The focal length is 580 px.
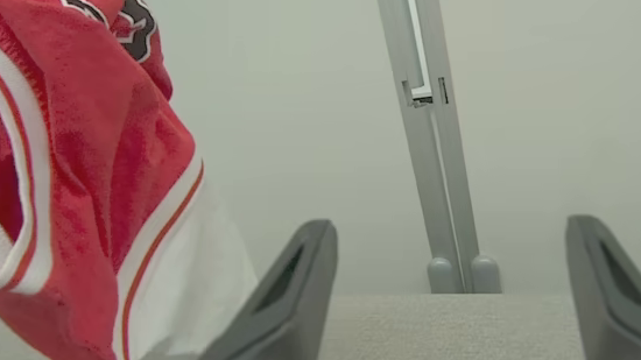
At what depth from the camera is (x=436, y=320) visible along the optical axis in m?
0.45

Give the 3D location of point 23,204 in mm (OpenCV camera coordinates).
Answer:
(-124, 11, 270)

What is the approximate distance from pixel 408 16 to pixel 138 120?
0.49m

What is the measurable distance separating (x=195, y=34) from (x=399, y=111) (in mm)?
315

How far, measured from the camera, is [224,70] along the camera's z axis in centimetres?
86.4

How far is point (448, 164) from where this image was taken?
0.77 metres

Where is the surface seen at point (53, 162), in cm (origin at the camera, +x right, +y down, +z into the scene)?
(-11.8, -0.7, 28.3)

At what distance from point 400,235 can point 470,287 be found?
0.13 metres

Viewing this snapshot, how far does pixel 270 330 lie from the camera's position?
85mm

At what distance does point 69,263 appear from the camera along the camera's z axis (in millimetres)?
277

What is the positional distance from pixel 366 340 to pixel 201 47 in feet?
1.85

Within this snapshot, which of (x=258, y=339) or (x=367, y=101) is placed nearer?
(x=258, y=339)

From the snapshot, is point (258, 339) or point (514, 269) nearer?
point (258, 339)

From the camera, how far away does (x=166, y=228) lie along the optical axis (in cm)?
31.0

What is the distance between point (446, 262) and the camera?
2.679ft

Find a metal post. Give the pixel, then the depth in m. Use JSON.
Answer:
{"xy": [411, 63], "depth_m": 0.742}

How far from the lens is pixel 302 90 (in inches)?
32.39

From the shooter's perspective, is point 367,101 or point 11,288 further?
point 367,101
